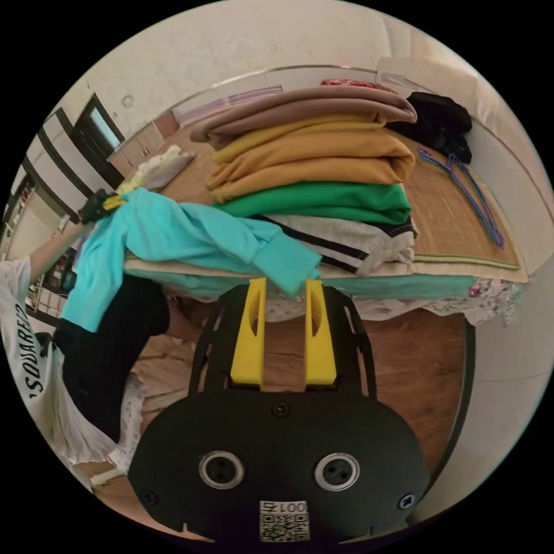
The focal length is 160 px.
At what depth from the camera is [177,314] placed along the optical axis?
0.606 meters

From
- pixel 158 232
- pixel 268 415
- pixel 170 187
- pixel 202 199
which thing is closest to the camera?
pixel 268 415

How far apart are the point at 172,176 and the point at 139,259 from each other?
0.421 metres

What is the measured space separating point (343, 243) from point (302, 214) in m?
0.076

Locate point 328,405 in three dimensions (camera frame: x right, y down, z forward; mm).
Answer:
(17, 42, 44)

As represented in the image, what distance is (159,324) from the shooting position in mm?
487

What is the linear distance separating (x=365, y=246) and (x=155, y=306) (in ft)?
2.043

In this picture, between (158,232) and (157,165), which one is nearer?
(158,232)

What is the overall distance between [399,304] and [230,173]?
1.490 feet

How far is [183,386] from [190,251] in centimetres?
100.8

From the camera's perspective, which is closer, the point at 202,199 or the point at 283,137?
the point at 283,137

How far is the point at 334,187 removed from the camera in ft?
0.593

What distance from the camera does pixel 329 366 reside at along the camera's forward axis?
6.2cm

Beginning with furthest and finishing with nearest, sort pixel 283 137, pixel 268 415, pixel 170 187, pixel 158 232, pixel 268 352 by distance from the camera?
pixel 268 352 > pixel 170 187 > pixel 158 232 > pixel 283 137 > pixel 268 415

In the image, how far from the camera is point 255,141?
0.177 meters

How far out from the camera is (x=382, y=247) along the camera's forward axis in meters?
0.204

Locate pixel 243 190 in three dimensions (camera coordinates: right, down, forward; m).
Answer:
(-0.053, -0.138, 0.219)

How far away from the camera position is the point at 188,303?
2.976ft

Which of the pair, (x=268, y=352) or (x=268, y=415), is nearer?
(x=268, y=415)

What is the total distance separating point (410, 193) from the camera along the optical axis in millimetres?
278

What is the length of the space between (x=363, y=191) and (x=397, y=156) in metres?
0.065

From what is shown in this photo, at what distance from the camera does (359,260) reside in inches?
8.93

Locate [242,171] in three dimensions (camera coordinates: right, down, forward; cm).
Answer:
(-5.4, -16.4, 20.6)
